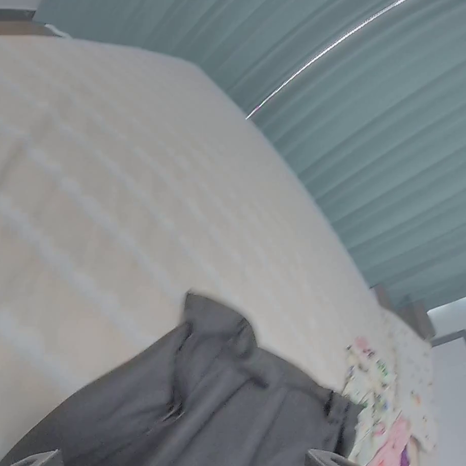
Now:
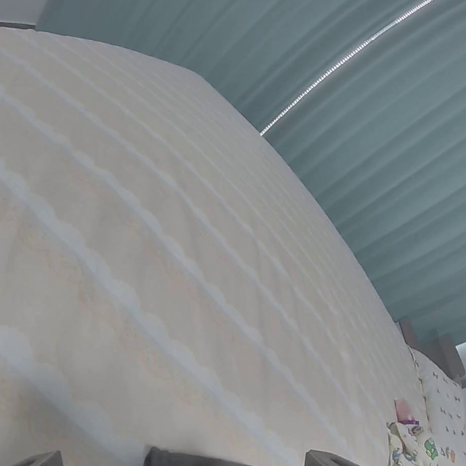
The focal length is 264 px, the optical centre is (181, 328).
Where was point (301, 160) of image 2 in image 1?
[286, 138]
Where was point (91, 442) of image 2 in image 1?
[163, 281]
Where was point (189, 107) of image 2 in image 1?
[192, 100]
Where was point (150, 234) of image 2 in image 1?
[179, 194]
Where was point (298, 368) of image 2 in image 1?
[267, 281]
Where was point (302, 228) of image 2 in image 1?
[279, 196]
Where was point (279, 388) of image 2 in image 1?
[254, 287]
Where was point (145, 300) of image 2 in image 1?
[180, 226]
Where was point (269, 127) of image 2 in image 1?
[257, 109]
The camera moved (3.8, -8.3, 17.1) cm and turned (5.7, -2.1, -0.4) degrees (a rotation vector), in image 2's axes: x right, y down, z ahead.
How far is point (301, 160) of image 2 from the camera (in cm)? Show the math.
In image 1: (286, 138)
Lens distortion: too large to triangulate
Estimated depth ≈ 107.7 cm
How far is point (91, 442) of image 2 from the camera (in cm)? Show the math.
In image 1: (163, 281)
Lens distortion: too large to triangulate
Estimated depth ≈ 12.8 cm
